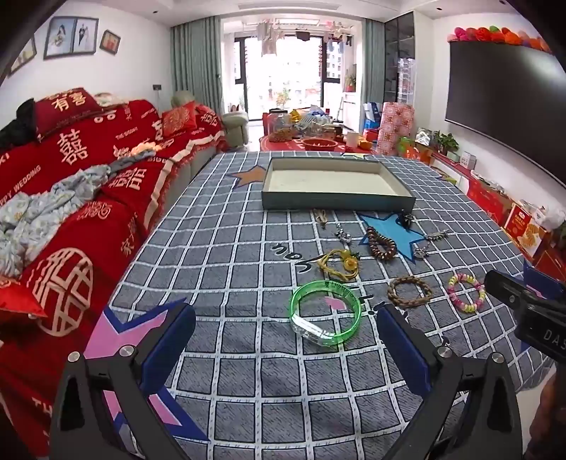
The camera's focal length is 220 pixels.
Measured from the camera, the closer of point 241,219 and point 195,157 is point 241,219.
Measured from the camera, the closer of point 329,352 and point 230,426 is point 230,426.
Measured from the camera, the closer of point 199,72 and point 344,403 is point 344,403.
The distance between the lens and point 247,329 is 203 millimetres.
